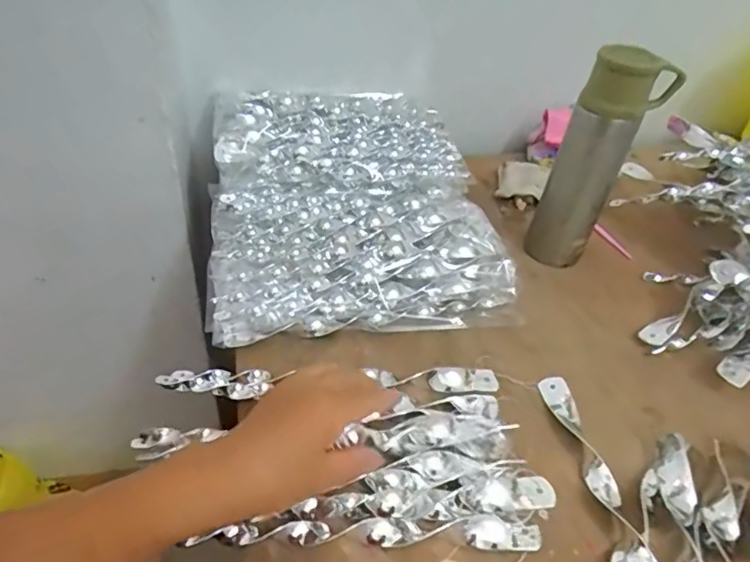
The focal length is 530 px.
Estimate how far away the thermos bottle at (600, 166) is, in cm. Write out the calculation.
Edge pixels: (651, 51), (529, 254)
True size ≈ 26.4 cm
Size in the image = √((651 - 529)² + (254 - 51)²) = 237 px
Depth = focal length × true size / size in the image = 530 × 26.4 / 237 = 59.0 cm
